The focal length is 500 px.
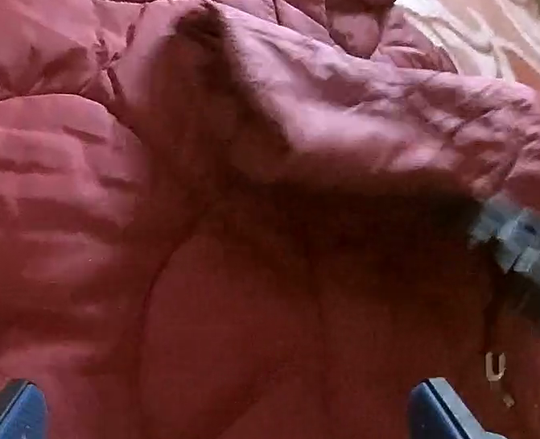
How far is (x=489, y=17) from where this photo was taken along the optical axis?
0.69 metres

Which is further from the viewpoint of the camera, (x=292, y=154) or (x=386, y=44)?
(x=386, y=44)

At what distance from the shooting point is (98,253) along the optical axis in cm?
16.6

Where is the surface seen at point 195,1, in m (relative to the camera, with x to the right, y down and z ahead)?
(-0.039, -0.120, 0.253)

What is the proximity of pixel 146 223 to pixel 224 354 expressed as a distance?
2.26 inches

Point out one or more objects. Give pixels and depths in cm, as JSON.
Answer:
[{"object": "lifted sleeve", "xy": [379, 107], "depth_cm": 22.0}, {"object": "dark red quilted puffer jacket", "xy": [57, 171], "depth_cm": 16.5}]

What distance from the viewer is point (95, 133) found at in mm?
182

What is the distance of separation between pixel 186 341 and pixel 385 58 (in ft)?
0.89

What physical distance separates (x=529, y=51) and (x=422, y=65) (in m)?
0.54

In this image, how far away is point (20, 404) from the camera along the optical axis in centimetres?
9.3

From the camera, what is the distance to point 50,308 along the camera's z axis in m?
0.15

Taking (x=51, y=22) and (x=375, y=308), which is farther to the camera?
(x=375, y=308)

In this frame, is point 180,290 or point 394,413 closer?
point 180,290

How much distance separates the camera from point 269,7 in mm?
293

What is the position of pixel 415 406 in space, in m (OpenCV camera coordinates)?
(0.034, 0.042, 0.106)

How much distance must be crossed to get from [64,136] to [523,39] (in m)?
0.85

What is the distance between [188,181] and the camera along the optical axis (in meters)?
0.20

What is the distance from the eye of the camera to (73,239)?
0.16 m
